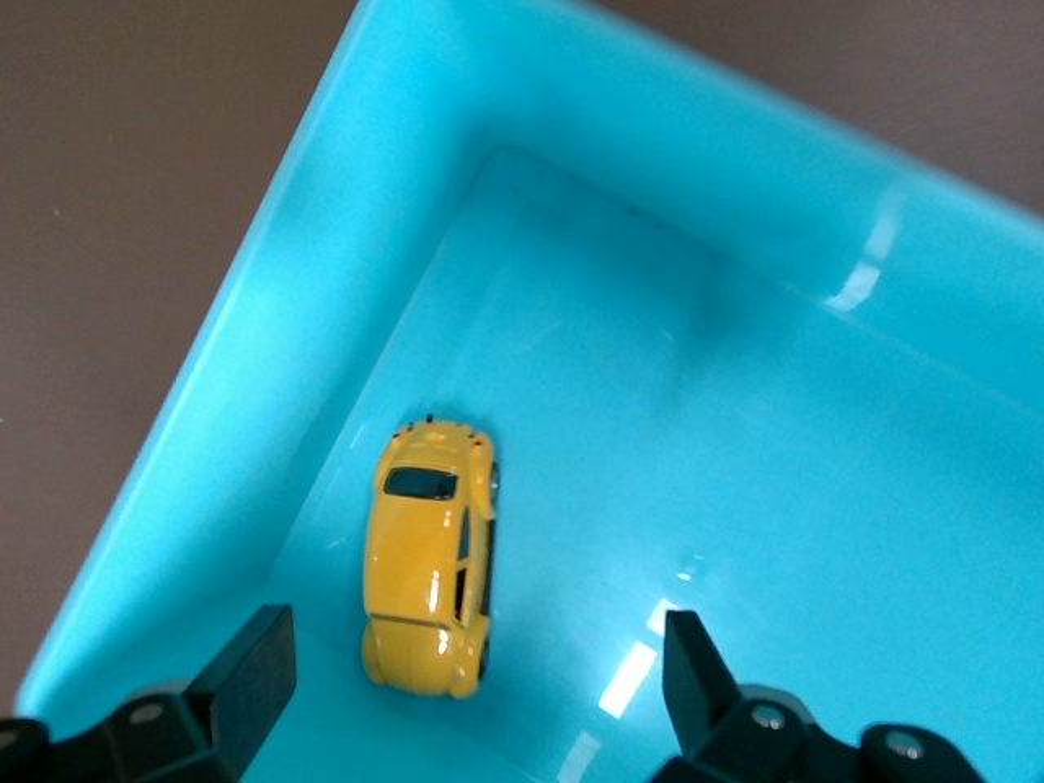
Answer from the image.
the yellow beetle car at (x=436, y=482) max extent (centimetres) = 10.1
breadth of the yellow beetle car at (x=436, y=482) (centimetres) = 4.7
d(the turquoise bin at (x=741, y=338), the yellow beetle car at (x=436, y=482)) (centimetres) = 12.5
